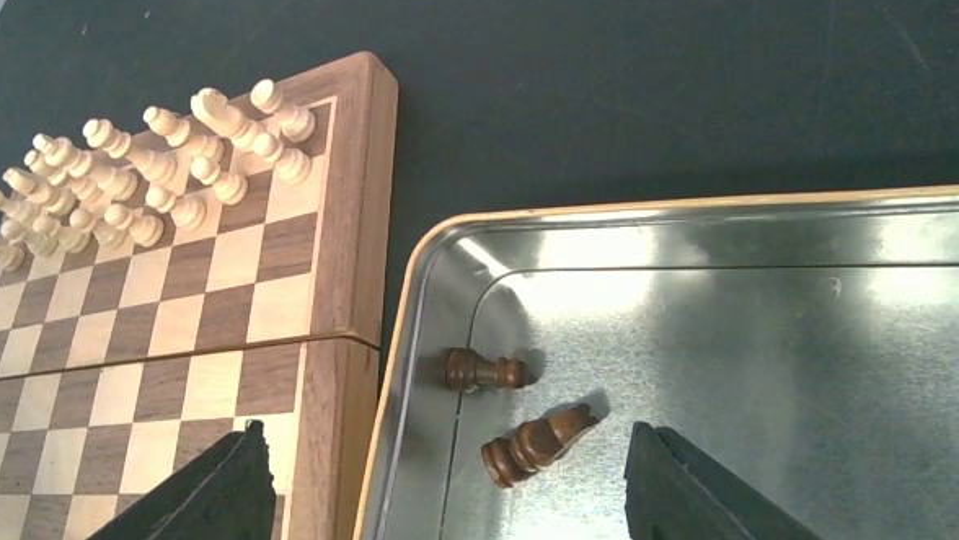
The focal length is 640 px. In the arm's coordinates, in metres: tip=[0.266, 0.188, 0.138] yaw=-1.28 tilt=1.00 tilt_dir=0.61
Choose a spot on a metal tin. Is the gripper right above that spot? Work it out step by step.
Metal tin: at (780, 328)
Spot straight below the gripper: (629, 518)
Error right in the image: about 0.053 m
Error up in the image: about 0.053 m
Image right, in the arm's axes = (cos(yaw), sin(yaw)) = (cos(-1.28), sin(-1.28)) = (0.287, -0.958)
Image up, in the arm's axes = (-sin(yaw), cos(yaw)) = (0.958, 0.287)
Move = error right * image right + error up * image up = 0.053 * (0.287, -0.958) + 0.053 * (0.958, 0.287) = (0.066, -0.036) m
New position = tip + move = (0.266, 0.188) + (0.066, -0.036) = (0.332, 0.152) m
Distance to move = sqrt(0.066^2 + (-0.036)^2) = 0.075 m
Lined up (within 0.02 m)? 0.075 >= 0.02, so no
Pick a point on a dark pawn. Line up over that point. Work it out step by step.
Dark pawn: at (540, 442)
Spot straight below the gripper: (629, 518)
Error right in the image: about -0.022 m
Error up in the image: about 0.022 m
Image right, in the arm's axes = (cos(yaw), sin(yaw)) = (cos(-1.28), sin(-1.28)) = (0.287, -0.958)
Image up, in the arm's axes = (-sin(yaw), cos(yaw)) = (0.958, 0.287)
Move = error right * image right + error up * image up = -0.022 * (0.287, -0.958) + 0.022 * (0.958, 0.287) = (0.015, 0.027) m
New position = tip + move = (0.266, 0.188) + (0.015, 0.027) = (0.281, 0.215) m
Distance to move = sqrt(0.015^2 + 0.027^2) = 0.031 m
Lined up to begin with (within 0.02 m)? 0.031 >= 0.02, so no
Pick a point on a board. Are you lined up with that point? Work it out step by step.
Board: at (282, 265)
Spot straight below the gripper: (629, 518)
Error right in the image: about -0.130 m
Error up in the image: about 0.104 m
Image right, in the arm's axes = (cos(yaw), sin(yaw)) = (cos(-1.28), sin(-1.28)) = (0.287, -0.958)
Image up, in the arm's axes = (-sin(yaw), cos(yaw)) = (0.958, 0.287)
Move = error right * image right + error up * image up = -0.130 * (0.287, -0.958) + 0.104 * (0.958, 0.287) = (0.062, 0.154) m
New position = tip + move = (0.266, 0.188) + (0.062, 0.154) = (0.328, 0.342) m
Distance to move = sqrt(0.062^2 + 0.154^2) = 0.166 m
Lined up (within 0.02 m)? 0.166 >= 0.02, so no
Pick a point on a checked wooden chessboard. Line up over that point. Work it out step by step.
Checked wooden chessboard: at (105, 362)
Spot straight below the gripper: (629, 518)
Error right in the image: about -0.238 m
Error up in the image: about 0.073 m
Image right, in the arm's axes = (cos(yaw), sin(yaw)) = (cos(-1.28), sin(-1.28)) = (0.287, -0.958)
Image up, in the arm's axes = (-sin(yaw), cos(yaw)) = (0.958, 0.287)
Move = error right * image right + error up * image up = -0.238 * (0.287, -0.958) + 0.073 * (0.958, 0.287) = (0.002, 0.249) m
New position = tip + move = (0.266, 0.188) + (0.002, 0.249) = (0.268, 0.437) m
Distance to move = sqrt(0.002^2 + 0.249^2) = 0.249 m
Lined up to begin with (within 0.02 m)? 0.249 >= 0.02, so no
